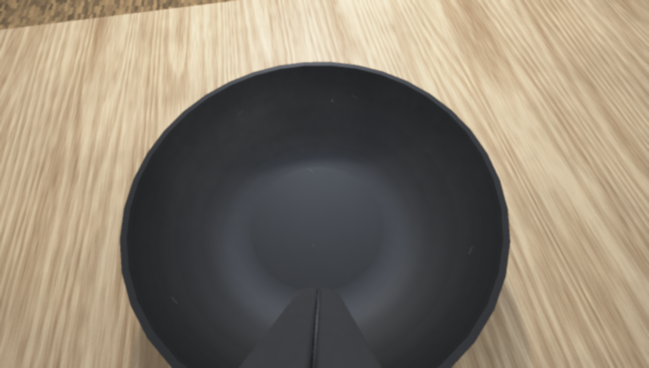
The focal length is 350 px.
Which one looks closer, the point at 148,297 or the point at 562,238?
the point at 148,297

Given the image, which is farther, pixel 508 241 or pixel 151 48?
pixel 151 48

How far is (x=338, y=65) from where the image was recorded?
8.00 inches

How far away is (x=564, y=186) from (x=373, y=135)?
0.118 m

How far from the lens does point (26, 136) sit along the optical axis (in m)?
0.233

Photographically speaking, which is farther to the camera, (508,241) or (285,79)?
(285,79)

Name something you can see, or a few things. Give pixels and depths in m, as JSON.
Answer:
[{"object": "bowl", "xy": [315, 217], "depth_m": 0.195}]

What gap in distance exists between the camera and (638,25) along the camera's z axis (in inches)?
10.79

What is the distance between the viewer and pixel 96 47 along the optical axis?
275mm

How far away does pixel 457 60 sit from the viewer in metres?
0.259

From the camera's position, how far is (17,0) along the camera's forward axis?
141.5cm

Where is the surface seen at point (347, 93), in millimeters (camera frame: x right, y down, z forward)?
(14, -55, 210)

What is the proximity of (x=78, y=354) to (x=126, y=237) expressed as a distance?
6.8cm

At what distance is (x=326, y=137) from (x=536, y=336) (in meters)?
0.152

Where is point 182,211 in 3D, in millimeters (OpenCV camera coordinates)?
(-75, 15, 182)

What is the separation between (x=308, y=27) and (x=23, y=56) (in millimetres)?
226

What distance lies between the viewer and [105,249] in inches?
7.59

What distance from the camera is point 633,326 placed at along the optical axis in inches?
6.61
